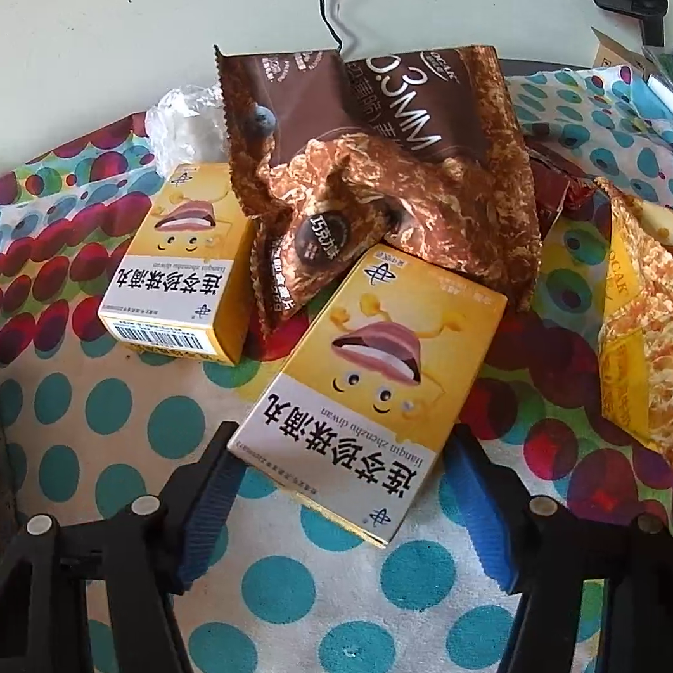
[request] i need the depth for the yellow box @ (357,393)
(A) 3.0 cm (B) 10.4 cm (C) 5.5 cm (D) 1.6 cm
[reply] B
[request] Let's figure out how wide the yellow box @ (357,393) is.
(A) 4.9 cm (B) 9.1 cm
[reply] A
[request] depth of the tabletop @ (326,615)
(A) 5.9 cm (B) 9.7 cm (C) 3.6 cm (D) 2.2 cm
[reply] B
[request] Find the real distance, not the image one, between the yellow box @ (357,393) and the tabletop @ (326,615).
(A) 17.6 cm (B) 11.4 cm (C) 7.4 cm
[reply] C
